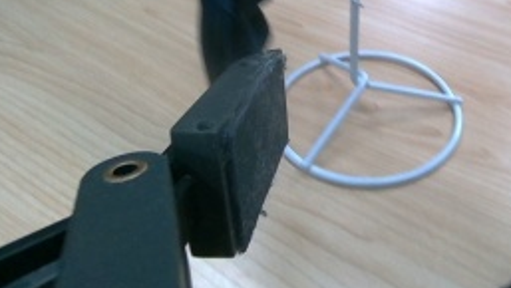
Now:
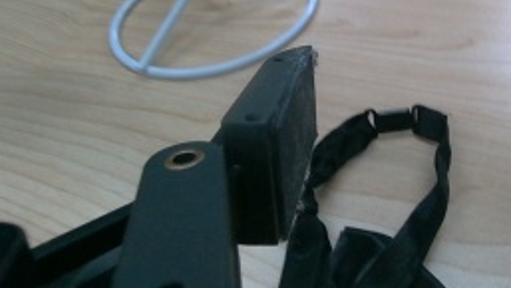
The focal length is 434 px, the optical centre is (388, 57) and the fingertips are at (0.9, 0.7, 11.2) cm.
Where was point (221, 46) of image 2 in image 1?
[372, 155]
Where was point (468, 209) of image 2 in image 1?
out of view
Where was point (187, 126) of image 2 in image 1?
[348, 240]
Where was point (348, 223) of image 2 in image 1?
out of view
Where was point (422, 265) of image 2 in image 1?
out of view
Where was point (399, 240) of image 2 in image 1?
out of view
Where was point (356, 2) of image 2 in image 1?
[499, 135]
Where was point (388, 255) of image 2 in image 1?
out of view
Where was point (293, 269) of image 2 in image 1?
out of view
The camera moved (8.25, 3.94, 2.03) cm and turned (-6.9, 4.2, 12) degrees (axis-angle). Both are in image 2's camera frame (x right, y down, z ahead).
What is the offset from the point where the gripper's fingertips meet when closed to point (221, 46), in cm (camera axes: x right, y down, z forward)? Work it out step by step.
In image 1: (372, 155)
Lens distortion: small
Corrected for the turn = (372, 155) rotated by (6.9, -4.2, -12) degrees = (356, 106)
Shift in x = 356 - 221 = 135 px
Pixels from centre = 356 - 388 = -32 px
Depth = (focal length * move right - pixels from centre * move ahead) / shift = (434 * 8.25 - (-32) * 2.03) / 135 = (3580.5 - (-64.96)) / 135 = 3645.46 / 135 = 27.0 cm
Right of the camera = (x - centre x) * depth / focal length = (221 - 388) * 27.0 / 434 = -10.4 cm
Down from the camera = (y - centre y) * depth / focal length = (46 - 57) * 27.0 / 434 = -0.7 cm
From the fingertips = (right, down, depth) - fingertips = (-10.4, -0.7, 27.0) - (0.9, 0.7, 11.2) = (-11.3, -1.4, 15.8) cm
Is that point where the fingertips would close? no
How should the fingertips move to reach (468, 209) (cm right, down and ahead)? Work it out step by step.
In image 1: out of view, so can't triangulate
Depth by eye ~ 18.1 cm
Right of the camera = (x - centre x) * depth / focal length = (468 - 388) * 18.1 / 434 = 3.3 cm
Down from the camera = (y - centre y) * depth / focal length = (209 - 57) * 18.1 / 434 = 6.3 cm
From the fingertips = (right, down, depth) - fingertips = (3.3, 6.3, 18.1) - (0.9, 0.7, 11.2) = (2.4, 5.6, 6.9) cm
Is that point where the fingertips would close? no
